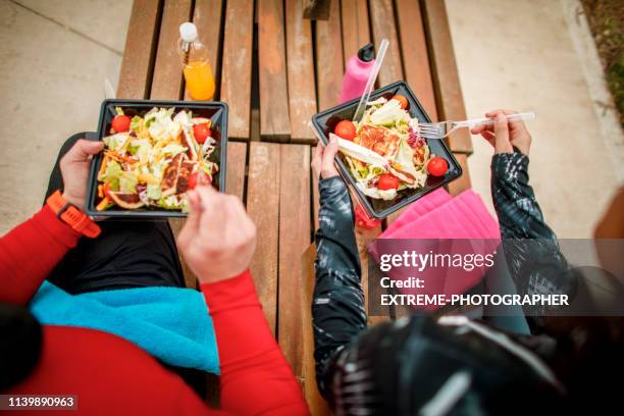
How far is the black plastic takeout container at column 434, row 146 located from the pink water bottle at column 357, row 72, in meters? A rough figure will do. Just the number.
0.17
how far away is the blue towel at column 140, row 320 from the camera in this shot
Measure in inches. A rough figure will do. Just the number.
22
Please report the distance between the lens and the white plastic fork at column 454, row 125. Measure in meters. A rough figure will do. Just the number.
0.65
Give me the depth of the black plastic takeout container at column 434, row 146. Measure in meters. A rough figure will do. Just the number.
0.65
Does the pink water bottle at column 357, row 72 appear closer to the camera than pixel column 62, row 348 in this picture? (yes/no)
no
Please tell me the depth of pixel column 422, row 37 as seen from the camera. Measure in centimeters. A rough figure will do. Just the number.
87
